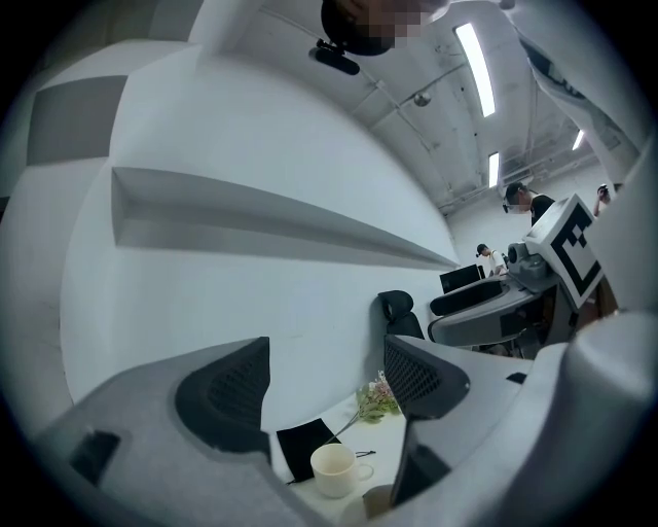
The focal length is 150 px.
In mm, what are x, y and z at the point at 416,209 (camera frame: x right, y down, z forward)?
(1013, -608, 1615)

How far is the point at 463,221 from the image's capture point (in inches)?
146.27

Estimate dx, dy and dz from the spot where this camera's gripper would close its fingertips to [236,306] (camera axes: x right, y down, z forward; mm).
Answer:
(-289, 82, 312)

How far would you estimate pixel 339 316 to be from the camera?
26.22 inches

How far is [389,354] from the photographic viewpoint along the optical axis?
0.08 meters

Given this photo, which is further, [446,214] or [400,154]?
[446,214]

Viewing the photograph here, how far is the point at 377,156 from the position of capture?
1347 mm

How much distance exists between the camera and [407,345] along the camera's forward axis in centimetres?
6.7

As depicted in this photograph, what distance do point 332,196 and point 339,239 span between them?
0.25 metres

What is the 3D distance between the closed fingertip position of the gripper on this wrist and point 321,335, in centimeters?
52.6

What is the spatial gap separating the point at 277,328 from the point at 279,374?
15.2 cm

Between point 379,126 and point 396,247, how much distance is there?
1821 millimetres

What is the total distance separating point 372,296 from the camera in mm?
850

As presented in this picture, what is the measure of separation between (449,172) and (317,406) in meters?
4.19

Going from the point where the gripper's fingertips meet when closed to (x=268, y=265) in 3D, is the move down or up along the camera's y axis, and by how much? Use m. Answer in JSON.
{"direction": "up", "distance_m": 0.042}

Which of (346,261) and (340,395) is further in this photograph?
(346,261)

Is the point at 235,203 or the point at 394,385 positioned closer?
the point at 394,385

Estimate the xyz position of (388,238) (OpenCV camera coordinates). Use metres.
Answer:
(0.372, -0.149, 0.945)

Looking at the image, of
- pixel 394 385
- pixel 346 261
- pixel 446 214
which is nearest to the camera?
pixel 394 385

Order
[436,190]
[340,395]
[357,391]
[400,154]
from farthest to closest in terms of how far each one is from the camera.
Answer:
[436,190], [400,154], [340,395], [357,391]

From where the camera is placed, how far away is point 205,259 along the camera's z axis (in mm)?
396

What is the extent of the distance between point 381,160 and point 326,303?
1555 millimetres

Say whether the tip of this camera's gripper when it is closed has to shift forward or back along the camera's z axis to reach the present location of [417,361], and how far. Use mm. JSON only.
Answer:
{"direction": "back", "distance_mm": 56}

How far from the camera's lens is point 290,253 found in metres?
0.59

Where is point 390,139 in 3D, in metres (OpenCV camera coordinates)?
(0.910, -1.839, 1.890)

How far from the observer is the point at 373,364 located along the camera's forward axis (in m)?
0.70

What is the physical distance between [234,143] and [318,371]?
84.7cm
